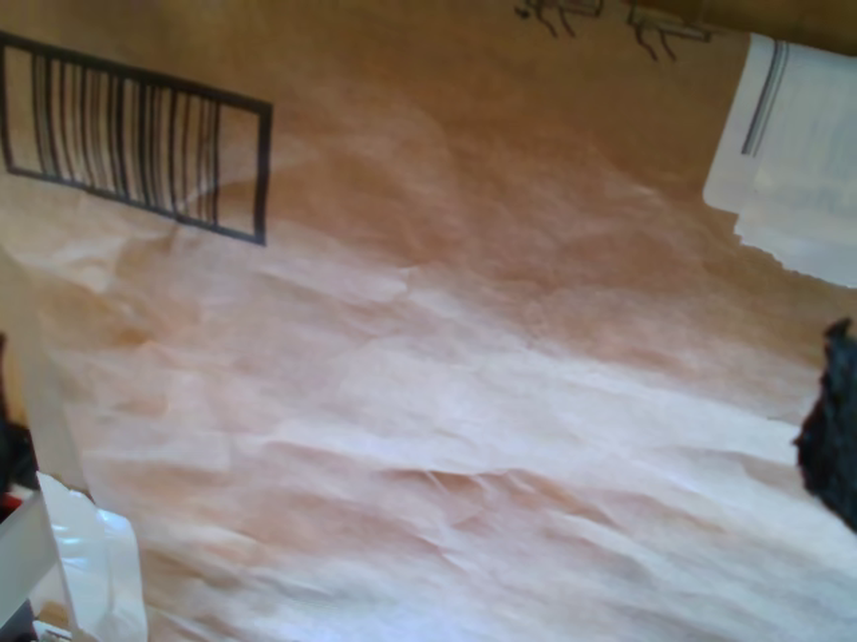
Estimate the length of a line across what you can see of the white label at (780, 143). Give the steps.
True size: about 4.6 cm
Opposite edges: (780, 43), (780, 261)
Size in pixels = 261 - 43 = 218 px
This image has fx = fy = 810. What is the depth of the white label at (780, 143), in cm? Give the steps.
Depth = focal length * true size / size in pixels = 810 * 4.6 / 218 = 17.1 cm
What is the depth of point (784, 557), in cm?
24.5
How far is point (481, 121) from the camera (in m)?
0.185
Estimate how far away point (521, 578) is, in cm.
29.3
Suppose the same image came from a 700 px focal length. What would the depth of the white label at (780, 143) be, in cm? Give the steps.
Depth = focal length * true size / size in pixels = 700 * 4.6 / 218 = 14.8 cm
